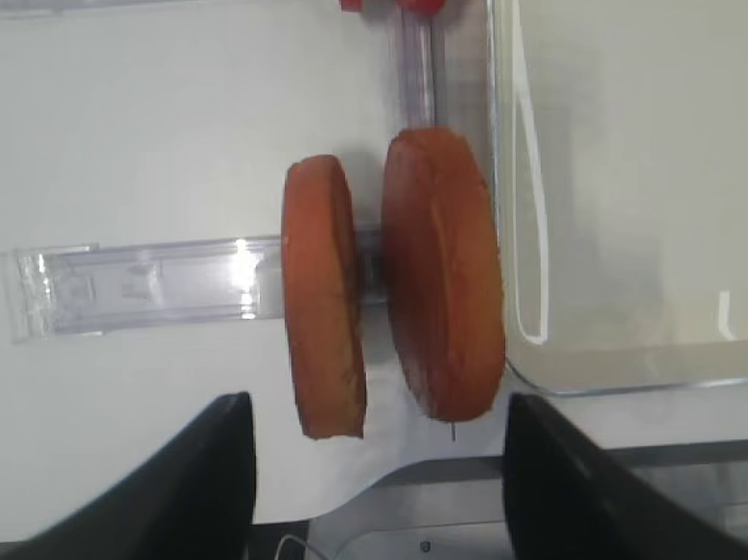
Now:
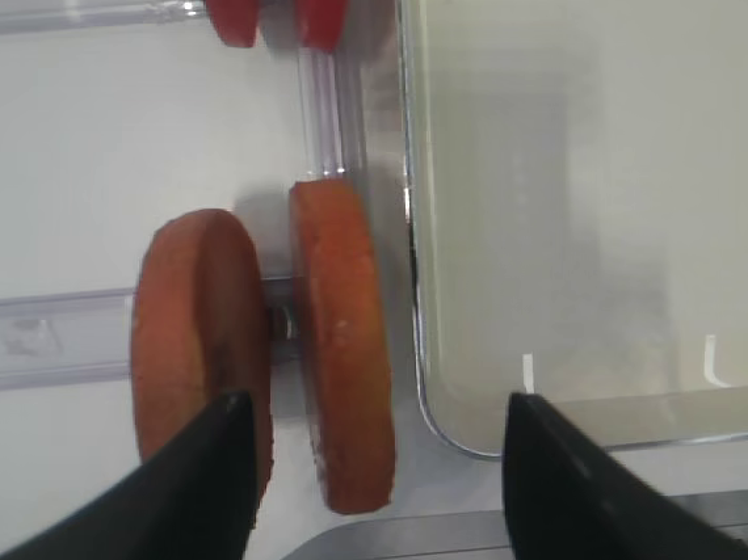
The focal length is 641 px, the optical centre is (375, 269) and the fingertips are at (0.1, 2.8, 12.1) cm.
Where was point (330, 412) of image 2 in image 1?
[451, 317]
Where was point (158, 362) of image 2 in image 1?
[305, 273]
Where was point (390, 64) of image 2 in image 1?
[475, 28]
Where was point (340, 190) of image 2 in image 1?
[447, 134]
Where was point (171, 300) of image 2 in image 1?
[313, 222]
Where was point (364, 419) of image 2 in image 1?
[480, 324]
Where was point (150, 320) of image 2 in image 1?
[297, 237]
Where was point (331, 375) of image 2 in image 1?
[454, 284]
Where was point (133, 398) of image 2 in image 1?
[284, 304]
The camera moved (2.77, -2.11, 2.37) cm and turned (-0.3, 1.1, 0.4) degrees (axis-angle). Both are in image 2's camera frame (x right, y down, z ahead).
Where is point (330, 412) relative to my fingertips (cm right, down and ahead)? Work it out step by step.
Same point in image 1: (451, 317)
Lens distortion: small
Without the rotation = (451, 317) rotated by (0.3, -1.1, -0.4) degrees = (439, 313)
Shift in x = 439 - 330 = 109 px
Pixels from centre = 439 - 375 = 64 px
Depth = (focal length * move right - pixels from centre * move ahead) / shift = (641 * 2.77 - 64 * 2.37) / 109 = (1775.57 - 151.68) / 109 = 1623.89 / 109 = 14.9 cm
Right of the camera = (x - centre x) * depth / focal length = (330 - 375) * 14.9 / 641 = -1.0 cm
Down from the camera = (y - centre y) * depth / focal length = (412 - 269) * 14.9 / 641 = 3.3 cm
From the fingertips = (right, down, depth) - fingertips = (-1.0, 3.3, 14.9) - (0.1, 2.8, 12.1) = (-1.1, 0.5, 2.8) cm
Between the fingers? no
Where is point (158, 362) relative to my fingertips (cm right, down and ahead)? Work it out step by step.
Same point in image 1: (305, 273)
Lens distortion: small
Without the rotation = (305, 273) rotated by (0.3, -1.1, -0.4) degrees = (293, 270)
Shift in x = 293 - 158 = 135 px
Pixels from centre = 293 - 375 = -82 px
Depth = (focal length * move right - pixels from centre * move ahead) / shift = (641 * 2.77 - (-82) * 2.37) / 135 = (1775.57 - (-194.34)) / 135 = 1969.91 / 135 = 14.6 cm
Right of the camera = (x - centre x) * depth / focal length = (158 - 375) * 14.6 / 641 = -4.9 cm
Down from the camera = (y - centre y) * depth / focal length = (362 - 269) * 14.6 / 641 = 2.1 cm
From the fingertips = (right, down, depth) - fingertips = (-4.9, 2.1, 14.6) - (0.1, 2.8, 12.1) = (-5.0, -0.7, 2.5) cm
Between the fingers? no
